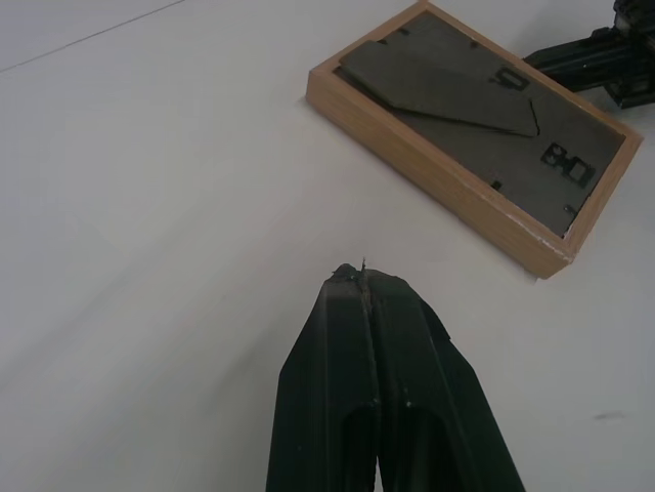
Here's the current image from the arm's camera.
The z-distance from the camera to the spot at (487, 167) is 189 mm.
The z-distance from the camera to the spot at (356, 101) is 197 mm.
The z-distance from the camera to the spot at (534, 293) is 192 mm.
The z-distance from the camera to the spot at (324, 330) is 70 mm.
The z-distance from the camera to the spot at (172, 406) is 142 mm.
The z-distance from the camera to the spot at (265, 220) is 186 mm.
